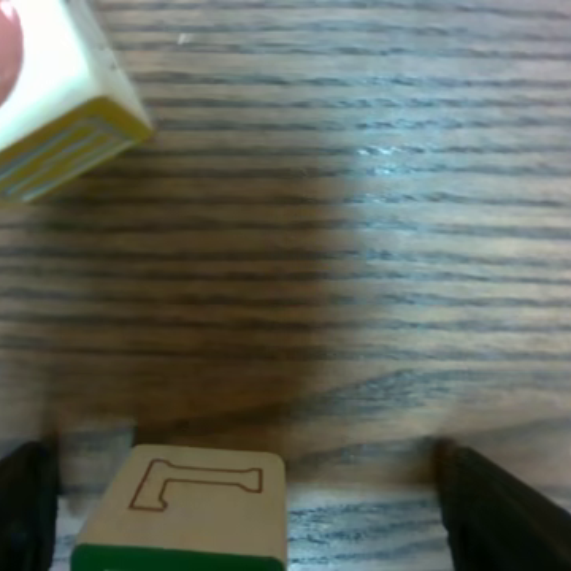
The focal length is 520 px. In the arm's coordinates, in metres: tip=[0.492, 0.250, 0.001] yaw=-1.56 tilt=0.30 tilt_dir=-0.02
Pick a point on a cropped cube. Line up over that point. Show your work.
Cropped cube: pixel (189, 514)
Spot straight below the gripper: (259, 472)
Offset right in the picture ≈ -0.011 m
Offset up in the picture ≈ 0.003 m
Picture right, in the arm's axes = (cos(yaw), sin(yaw)) = (cos(-1.56), sin(-1.56)) = (0.011, -1.000)
Picture up, in the arm's axes = (-sin(yaw), cos(yaw)) = (1.000, 0.011)
Move = offset right × picture right + offset up × picture up = -0.011 × (0.011, -1.000) + 0.003 × (1.000, 0.011) = (0.003, 0.011) m
New position = tip + move = (0.492, 0.250) + (0.003, 0.011) = (0.495, 0.261) m
Distance to move = √(0.003² + 0.011²) = 0.011 m
Lined up already (within 0.02 m)? 0.011 < 0.02, so yes
